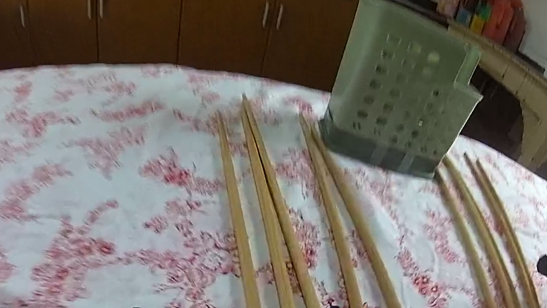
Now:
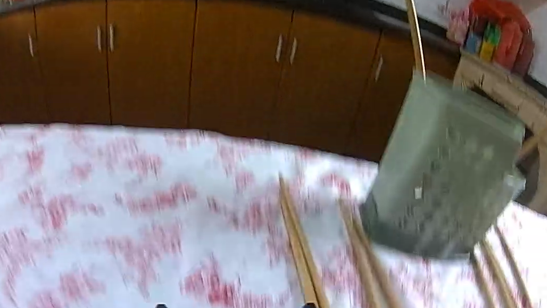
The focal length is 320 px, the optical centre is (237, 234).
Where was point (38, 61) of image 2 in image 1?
[29, 31]
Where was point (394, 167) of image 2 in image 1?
[345, 79]
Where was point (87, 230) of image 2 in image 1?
[63, 134]
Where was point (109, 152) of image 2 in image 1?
[90, 81]
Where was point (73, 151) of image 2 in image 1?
[58, 82]
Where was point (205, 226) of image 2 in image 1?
[168, 128]
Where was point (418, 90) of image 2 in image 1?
[362, 7]
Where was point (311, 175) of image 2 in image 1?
[275, 97]
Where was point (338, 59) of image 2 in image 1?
[324, 25]
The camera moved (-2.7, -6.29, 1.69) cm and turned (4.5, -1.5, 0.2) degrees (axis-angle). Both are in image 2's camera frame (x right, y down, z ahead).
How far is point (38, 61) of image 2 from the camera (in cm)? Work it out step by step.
Same point in image 1: (29, 31)
Lens distortion: too large to triangulate
Estimated depth ≈ 111.1 cm
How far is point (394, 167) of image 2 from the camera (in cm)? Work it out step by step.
Same point in image 1: (345, 79)
Lens distortion: too large to triangulate
Estimated depth ≈ 23.1 cm
